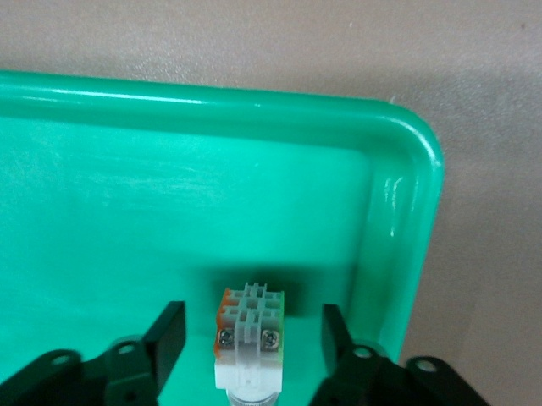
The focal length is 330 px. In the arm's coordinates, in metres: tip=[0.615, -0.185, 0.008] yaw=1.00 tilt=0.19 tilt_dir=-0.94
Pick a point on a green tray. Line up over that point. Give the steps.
Green tray: at (255, 111)
Spot straight below the gripper: (253, 330)
Error right in the picture: about 0.006 m
Error up in the picture: about 0.105 m
Picture right, in the arm's axes = (cos(yaw), sin(yaw)) = (cos(1.00), sin(1.00)) = (0.540, 0.841)
Picture up, in the arm's axes = (-sin(yaw), cos(yaw)) = (-0.841, 0.540)
Move = error right * picture right + error up * picture up = 0.006 * (0.540, 0.841) + 0.105 * (-0.841, 0.540) = (-0.085, 0.062) m
Goal = tip + move = (0.615, -0.185) + (-0.085, 0.062) = (0.530, -0.123) m
Distance to move = sqrt((-0.085)^2 + 0.062^2) = 0.105 m
Already lined up (within 0.02 m)? 0.105 >= 0.02, so no
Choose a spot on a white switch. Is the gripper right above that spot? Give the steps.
White switch: at (250, 334)
Spot straight below the gripper: (253, 330)
Error right in the picture: about 0.003 m
Error up in the picture: about 0.016 m
Picture right, in the arm's axes = (cos(yaw), sin(yaw)) = (cos(1.00), sin(1.00)) = (0.540, 0.841)
Picture up, in the arm's axes = (-sin(yaw), cos(yaw)) = (-0.841, 0.540)
Move = error right * picture right + error up * picture up = 0.003 * (0.540, 0.841) + 0.016 * (-0.841, 0.540) = (-0.012, 0.011) m
Goal = tip + move = (0.615, -0.185) + (-0.012, 0.011) = (0.603, -0.174) m
Distance to move = sqrt((-0.012)^2 + 0.011^2) = 0.016 m
Lined up (within 0.02 m)? 0.016 < 0.02, so yes
